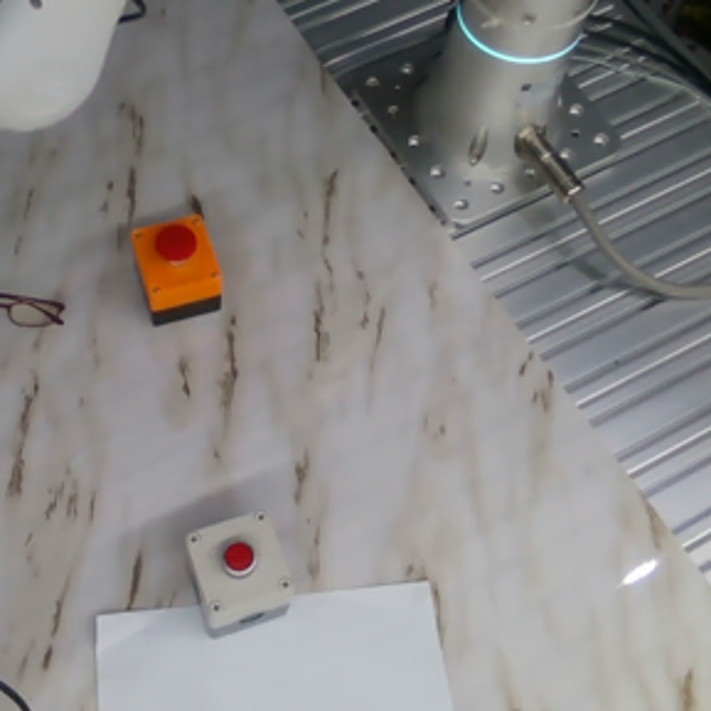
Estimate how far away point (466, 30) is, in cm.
109.7
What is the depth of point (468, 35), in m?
1.097
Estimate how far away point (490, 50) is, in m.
1.086
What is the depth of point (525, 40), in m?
1.061
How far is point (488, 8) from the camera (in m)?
1.051
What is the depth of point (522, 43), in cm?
106.4
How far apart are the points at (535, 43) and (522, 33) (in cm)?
1.9
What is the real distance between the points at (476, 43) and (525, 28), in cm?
5.8
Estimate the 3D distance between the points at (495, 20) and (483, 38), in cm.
2.8
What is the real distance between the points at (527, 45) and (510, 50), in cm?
1.7
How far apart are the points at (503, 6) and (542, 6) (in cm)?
3.6
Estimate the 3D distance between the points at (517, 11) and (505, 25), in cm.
2.3
